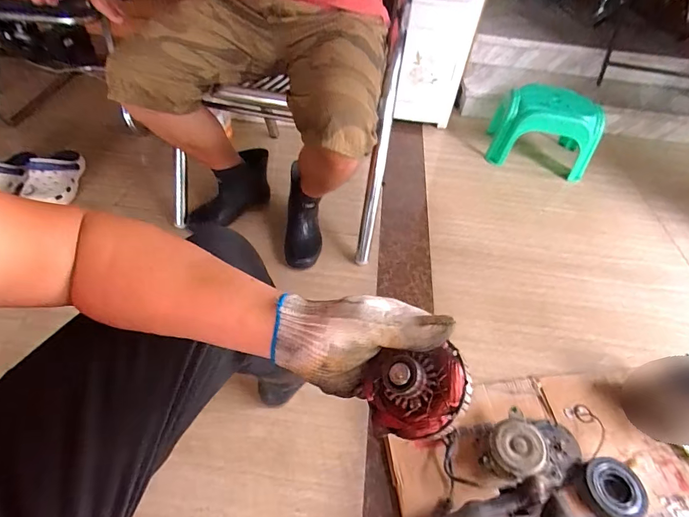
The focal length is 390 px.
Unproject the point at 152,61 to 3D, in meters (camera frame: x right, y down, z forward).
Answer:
(-0.349, -0.359, 0.709)

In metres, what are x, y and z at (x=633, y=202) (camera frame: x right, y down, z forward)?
(1.082, -0.208, 1.457)

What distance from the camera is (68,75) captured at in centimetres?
159.3

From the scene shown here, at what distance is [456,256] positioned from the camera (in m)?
1.146

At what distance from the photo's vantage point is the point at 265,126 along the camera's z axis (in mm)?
1484

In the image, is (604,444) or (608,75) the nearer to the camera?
(604,444)

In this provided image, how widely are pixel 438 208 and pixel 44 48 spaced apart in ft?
5.419

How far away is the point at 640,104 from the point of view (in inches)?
75.73

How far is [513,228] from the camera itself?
1281 millimetres

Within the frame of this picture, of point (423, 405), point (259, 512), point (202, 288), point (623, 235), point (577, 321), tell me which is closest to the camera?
point (423, 405)

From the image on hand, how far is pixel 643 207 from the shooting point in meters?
1.436

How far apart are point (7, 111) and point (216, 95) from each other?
3.198 ft

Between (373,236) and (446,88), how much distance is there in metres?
0.841

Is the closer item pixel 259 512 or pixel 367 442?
pixel 259 512

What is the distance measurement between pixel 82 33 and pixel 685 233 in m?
2.352

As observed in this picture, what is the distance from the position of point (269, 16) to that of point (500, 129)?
1.051 m

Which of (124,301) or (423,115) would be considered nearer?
(124,301)

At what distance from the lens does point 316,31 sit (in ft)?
2.654

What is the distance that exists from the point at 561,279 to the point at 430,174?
1.914 ft

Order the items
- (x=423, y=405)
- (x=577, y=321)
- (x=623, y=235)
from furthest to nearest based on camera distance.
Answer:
(x=623, y=235) → (x=577, y=321) → (x=423, y=405)

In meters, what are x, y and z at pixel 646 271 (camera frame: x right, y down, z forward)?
(0.911, 0.038, 1.176)

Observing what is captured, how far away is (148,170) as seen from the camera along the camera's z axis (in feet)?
4.114

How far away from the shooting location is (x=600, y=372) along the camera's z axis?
90.8cm
